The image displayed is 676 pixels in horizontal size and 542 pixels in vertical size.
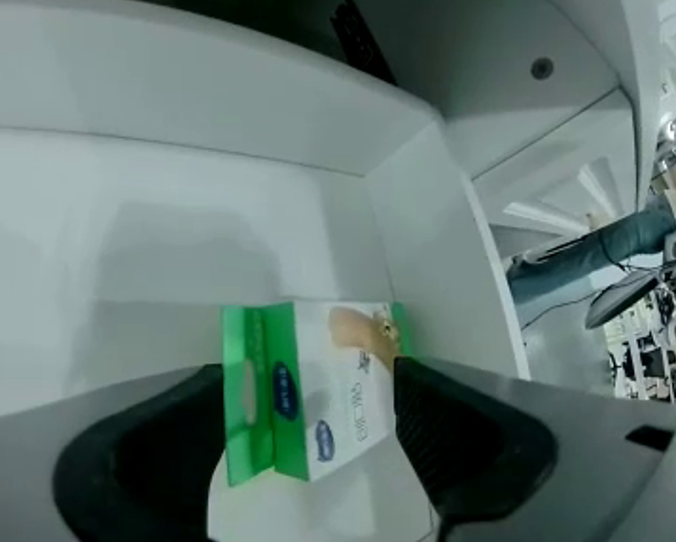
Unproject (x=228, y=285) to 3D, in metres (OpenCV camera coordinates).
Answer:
(-0.058, 0.008, 0.145)

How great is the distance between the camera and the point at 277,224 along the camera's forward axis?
0.17 m

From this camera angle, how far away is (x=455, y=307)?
0.562 feet

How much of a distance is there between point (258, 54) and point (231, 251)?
10.1 centimetres

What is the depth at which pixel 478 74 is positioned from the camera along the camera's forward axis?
0.533 feet

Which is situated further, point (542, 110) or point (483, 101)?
point (483, 101)

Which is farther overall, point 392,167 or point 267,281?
point 392,167

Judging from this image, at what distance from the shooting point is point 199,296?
5.32 inches

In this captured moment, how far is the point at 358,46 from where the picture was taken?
249 millimetres

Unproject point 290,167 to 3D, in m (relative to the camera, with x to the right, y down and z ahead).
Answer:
(-0.031, -0.070, 0.182)

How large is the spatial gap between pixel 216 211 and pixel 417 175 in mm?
132

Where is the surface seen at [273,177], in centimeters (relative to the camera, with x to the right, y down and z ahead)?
(-4.1, -6.0, 17.4)

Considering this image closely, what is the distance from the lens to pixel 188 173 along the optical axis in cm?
14.3

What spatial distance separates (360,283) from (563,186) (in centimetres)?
18.9

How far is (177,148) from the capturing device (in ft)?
0.46

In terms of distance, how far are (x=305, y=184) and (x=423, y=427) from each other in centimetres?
15.7

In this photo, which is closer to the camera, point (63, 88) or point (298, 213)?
point (63, 88)

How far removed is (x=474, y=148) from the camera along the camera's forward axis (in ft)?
0.59

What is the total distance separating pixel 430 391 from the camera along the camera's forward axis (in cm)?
7.3

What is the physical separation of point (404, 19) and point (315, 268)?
23.4 centimetres

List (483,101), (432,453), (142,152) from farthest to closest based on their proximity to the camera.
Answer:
(483,101), (142,152), (432,453)

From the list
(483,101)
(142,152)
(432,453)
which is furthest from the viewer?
(483,101)

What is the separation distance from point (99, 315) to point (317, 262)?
12.4 cm
